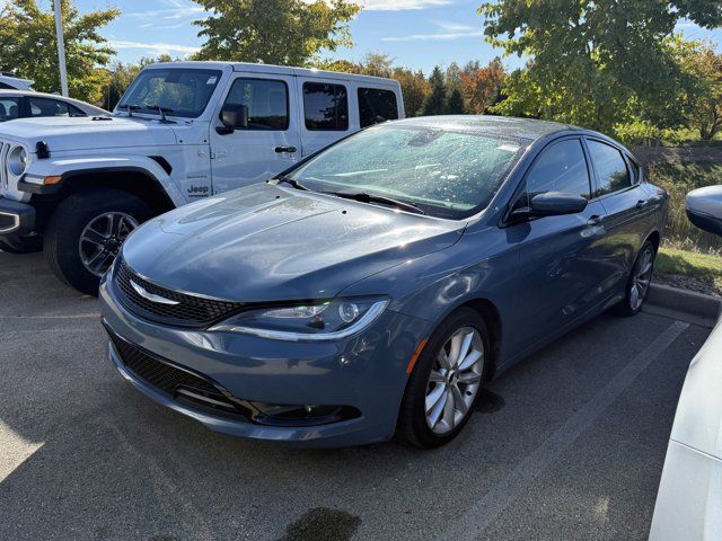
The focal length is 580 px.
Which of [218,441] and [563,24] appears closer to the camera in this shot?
[218,441]

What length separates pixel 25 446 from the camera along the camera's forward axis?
9.11 ft

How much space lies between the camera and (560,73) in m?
8.47

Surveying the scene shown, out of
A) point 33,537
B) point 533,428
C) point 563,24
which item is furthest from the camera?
point 563,24

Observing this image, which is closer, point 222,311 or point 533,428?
point 222,311

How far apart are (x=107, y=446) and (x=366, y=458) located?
1.26 metres

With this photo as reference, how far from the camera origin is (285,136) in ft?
19.9

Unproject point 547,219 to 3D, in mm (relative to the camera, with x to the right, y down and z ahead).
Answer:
(1125, -309, 3473)

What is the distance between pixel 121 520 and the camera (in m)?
2.33

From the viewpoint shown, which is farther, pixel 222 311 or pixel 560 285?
pixel 560 285

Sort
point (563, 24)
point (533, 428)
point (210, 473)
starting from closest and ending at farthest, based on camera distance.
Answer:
1. point (210, 473)
2. point (533, 428)
3. point (563, 24)

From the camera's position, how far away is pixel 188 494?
2512 millimetres

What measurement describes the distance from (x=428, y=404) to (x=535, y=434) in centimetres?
79

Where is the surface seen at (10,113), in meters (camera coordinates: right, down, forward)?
(-5.19, -2.33, 8.53)

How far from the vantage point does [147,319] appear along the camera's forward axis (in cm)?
263

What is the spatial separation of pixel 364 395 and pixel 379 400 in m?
0.09

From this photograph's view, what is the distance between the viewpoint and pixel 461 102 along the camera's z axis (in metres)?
32.7

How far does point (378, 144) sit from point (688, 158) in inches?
1035

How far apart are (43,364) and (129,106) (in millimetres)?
3153

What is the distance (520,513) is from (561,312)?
1528 millimetres

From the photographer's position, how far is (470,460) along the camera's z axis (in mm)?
2871

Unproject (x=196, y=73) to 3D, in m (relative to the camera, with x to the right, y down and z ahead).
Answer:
(-1.61, -1.93, 5.65)

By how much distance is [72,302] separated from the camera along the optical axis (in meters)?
4.79
